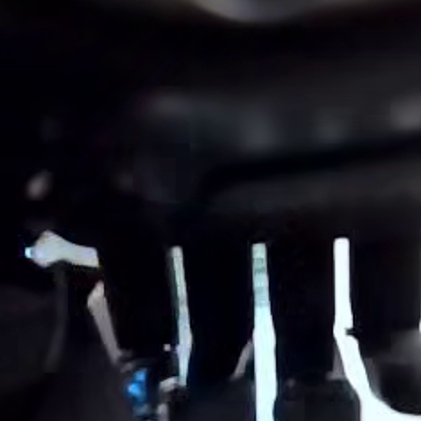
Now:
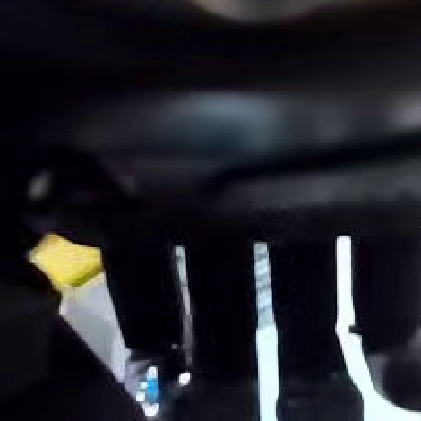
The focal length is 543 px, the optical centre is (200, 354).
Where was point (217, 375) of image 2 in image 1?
moved
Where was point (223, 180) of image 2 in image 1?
on the gripper
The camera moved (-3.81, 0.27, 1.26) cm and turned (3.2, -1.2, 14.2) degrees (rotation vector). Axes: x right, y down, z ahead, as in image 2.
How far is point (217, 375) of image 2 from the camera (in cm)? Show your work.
In image 1: it moved, so can't triangulate
Depth ≈ 11.7 cm
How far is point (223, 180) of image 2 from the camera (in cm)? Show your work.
In image 1: it moves with the camera, so can't triangulate
Depth ≈ 5.7 cm
